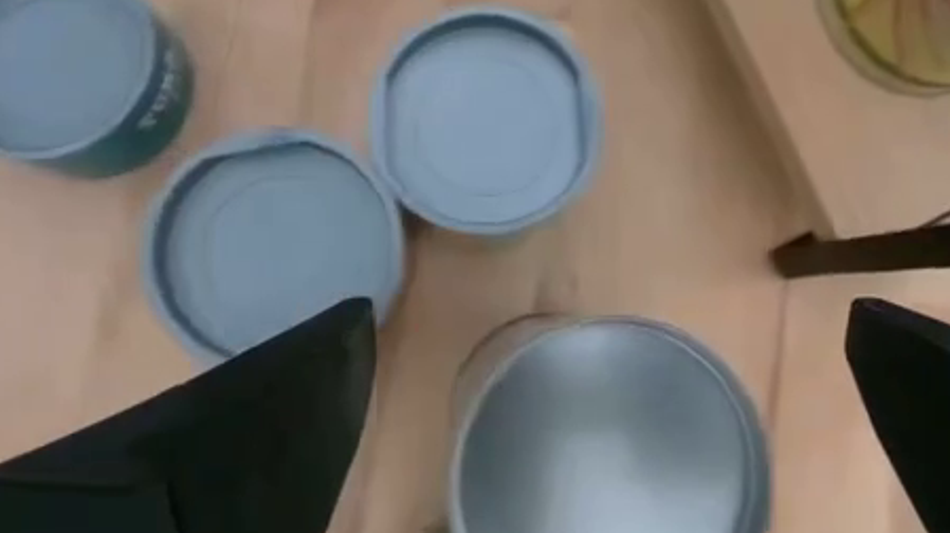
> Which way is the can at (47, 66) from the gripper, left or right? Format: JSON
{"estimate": "left"}
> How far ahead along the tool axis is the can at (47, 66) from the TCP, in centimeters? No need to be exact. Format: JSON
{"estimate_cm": 11}
